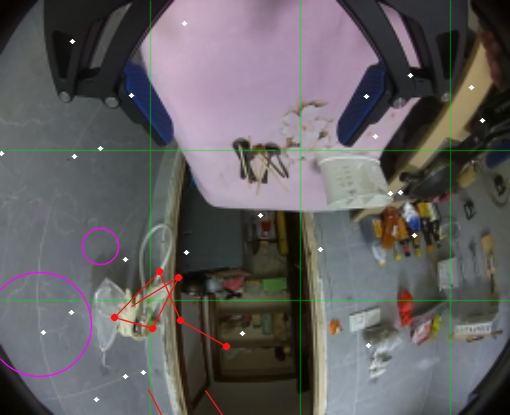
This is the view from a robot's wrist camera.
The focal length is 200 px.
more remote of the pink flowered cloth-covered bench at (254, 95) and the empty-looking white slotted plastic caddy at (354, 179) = empty-looking white slotted plastic caddy
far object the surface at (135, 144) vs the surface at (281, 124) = surface at (135, 144)
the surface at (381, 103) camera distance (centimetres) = 6
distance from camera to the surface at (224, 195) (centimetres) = 61
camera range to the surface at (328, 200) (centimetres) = 41
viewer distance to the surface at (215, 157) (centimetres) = 43
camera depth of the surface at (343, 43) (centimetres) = 20
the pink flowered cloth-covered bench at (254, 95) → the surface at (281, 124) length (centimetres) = 9
